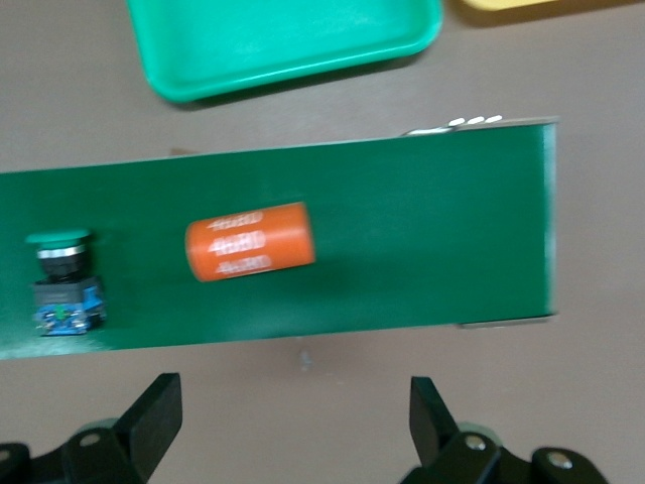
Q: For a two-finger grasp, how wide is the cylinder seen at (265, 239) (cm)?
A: About 4.0 cm.
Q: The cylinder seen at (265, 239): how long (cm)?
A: It's about 8.4 cm long.
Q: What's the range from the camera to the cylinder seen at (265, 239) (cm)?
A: The cylinder seen at (265, 239) sits about 25.0 cm away.
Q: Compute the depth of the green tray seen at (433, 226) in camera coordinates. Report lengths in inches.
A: The depth is 11.8 in.
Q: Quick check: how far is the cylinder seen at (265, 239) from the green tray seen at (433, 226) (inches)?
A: Estimated: 5.2 in.
